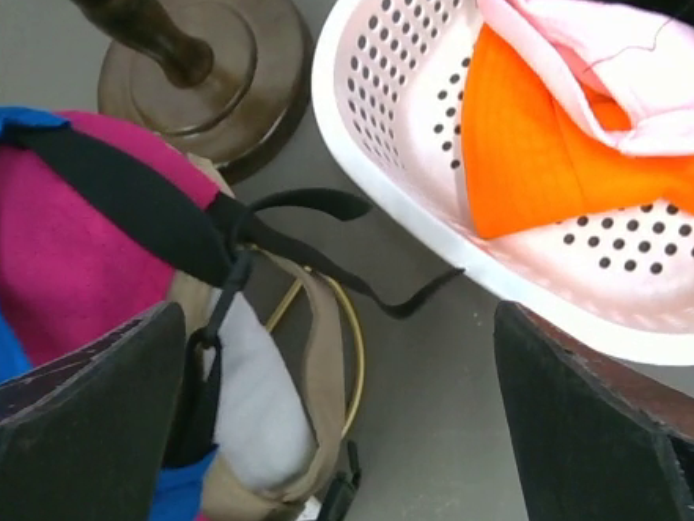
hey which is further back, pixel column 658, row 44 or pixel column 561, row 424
Pixel column 658, row 44
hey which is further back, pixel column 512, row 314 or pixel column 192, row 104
Pixel column 192, row 104
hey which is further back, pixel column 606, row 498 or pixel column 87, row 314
Pixel column 87, row 314
